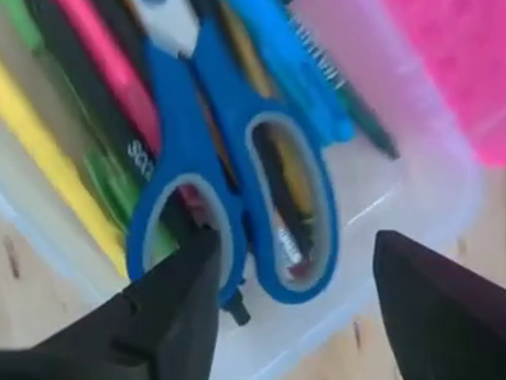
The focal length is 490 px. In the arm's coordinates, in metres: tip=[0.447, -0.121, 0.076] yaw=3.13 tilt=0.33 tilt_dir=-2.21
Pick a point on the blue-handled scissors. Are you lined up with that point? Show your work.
Blue-handled scissors: at (219, 163)
Where the gripper would land: (248, 205)
Error right in the picture ~ -0.009 m
Error up in the picture ~ 0.014 m
Picture right, in the arm's axes = (cos(yaw), sin(yaw)) = (cos(3.13), sin(3.13)) = (-1.000, 0.012)
Picture up, in the arm's axes = (-sin(yaw), cos(yaw)) = (-0.012, -1.000)
Move = error right * picture right + error up * picture up = -0.009 * (-1.000, 0.012) + 0.014 * (-0.012, -1.000) = (0.009, -0.014) m
New position = tip + move = (0.447, -0.121) + (0.009, -0.014) = (0.456, -0.135) m
Distance to move = sqrt(0.009**2 + (-0.014)**2) = 0.017 m
Lined up (within 0.02 m)? 0.017 < 0.02, so yes
